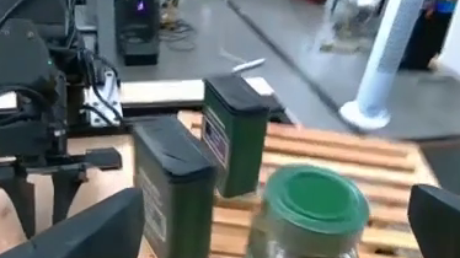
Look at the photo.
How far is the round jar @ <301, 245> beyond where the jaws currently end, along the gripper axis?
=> About 1.5 inches, forward only.
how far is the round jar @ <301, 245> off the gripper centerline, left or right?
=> Roughly 0.6 inches right for the round jar @ <301, 245>.
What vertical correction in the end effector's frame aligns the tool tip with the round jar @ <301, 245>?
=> The gripper's vertical error to the round jar @ <301, 245>, expressed in its own frame, is 1.5 inches down.
